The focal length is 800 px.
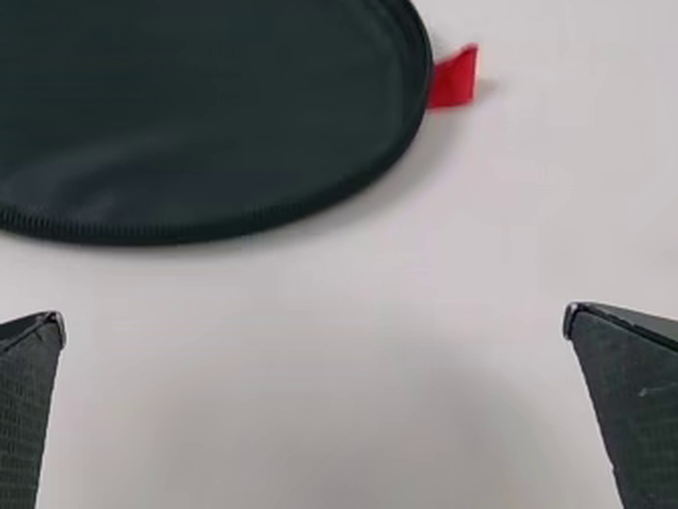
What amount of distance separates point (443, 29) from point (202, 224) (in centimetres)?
13.4

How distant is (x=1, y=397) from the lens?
77mm

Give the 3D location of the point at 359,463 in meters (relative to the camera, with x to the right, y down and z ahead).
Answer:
(0.004, 0.039, 0.151)

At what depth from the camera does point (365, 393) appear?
0.546 feet

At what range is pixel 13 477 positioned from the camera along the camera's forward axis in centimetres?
8.0

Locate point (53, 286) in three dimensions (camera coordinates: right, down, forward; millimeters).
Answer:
(-73, 8, 195)

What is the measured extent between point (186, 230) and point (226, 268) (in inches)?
0.57

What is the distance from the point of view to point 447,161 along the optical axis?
236mm

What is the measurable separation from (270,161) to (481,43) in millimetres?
103

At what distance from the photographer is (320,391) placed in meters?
0.167

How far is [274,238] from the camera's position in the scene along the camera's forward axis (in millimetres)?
210

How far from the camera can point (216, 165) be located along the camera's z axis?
0.220 meters

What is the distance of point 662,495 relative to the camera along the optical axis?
0.087 metres

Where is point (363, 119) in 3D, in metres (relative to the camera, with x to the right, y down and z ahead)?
(0.007, -0.040, 0.239)

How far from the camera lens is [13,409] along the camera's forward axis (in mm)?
81
